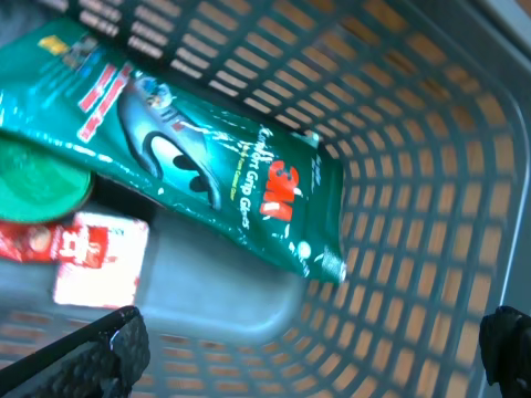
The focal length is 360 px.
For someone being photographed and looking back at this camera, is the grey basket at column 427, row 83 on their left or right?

left

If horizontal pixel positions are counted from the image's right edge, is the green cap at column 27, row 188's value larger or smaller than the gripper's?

larger

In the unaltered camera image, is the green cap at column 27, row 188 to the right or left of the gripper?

left

